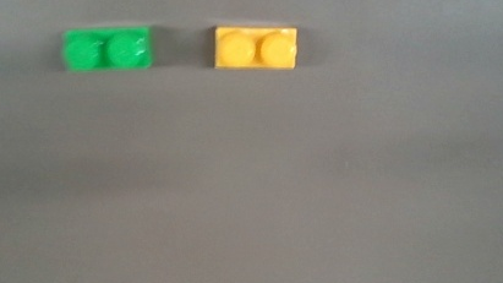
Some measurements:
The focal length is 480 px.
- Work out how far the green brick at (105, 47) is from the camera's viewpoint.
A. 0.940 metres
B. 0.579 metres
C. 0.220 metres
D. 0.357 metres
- D
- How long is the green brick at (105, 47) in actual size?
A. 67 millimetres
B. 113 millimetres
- A
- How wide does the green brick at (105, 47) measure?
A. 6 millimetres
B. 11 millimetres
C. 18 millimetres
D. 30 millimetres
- D
